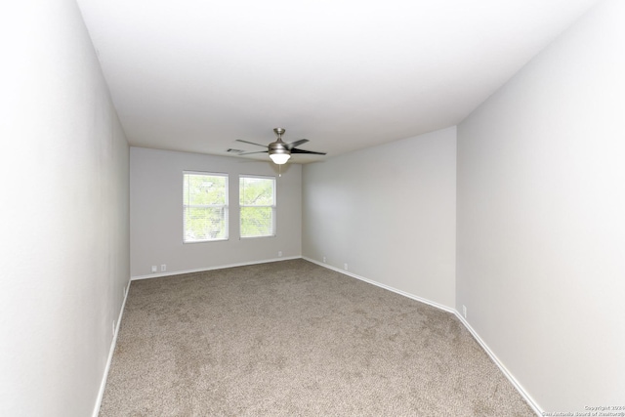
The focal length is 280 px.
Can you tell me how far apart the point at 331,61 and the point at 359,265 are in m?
4.04

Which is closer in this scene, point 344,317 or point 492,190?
point 492,190

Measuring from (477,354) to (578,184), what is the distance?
191 cm

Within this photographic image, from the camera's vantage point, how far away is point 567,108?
5.79 ft

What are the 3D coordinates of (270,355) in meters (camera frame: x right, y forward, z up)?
(-0.41, 2.73, -1.45)

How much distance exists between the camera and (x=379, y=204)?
495 centimetres

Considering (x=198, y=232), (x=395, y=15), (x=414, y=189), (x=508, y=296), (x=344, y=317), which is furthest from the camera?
(x=198, y=232)

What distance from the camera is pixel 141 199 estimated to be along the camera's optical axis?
5.27 meters

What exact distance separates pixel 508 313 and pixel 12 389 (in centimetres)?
309

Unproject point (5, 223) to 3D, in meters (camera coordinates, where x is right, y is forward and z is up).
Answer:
(-0.86, 0.78, -0.04)

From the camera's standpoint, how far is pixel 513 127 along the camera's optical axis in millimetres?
2389

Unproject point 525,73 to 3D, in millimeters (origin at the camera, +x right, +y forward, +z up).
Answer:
(1678, 2188, 1060)

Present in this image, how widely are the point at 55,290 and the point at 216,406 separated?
4.80ft

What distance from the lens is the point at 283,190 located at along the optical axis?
6977 millimetres

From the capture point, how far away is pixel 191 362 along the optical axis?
260 cm

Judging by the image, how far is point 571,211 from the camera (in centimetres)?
171

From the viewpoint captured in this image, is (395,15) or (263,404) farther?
(263,404)

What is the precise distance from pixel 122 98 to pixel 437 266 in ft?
14.2

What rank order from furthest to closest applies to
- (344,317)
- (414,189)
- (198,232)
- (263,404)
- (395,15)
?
(198,232) > (414,189) > (344,317) > (263,404) > (395,15)

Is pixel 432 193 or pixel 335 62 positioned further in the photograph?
pixel 432 193

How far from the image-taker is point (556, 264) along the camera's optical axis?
1863mm

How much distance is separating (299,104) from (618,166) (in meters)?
2.45

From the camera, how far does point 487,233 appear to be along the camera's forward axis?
2.85 metres
